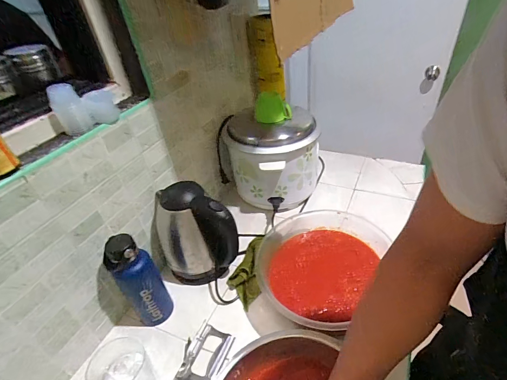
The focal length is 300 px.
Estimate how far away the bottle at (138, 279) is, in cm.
60.0
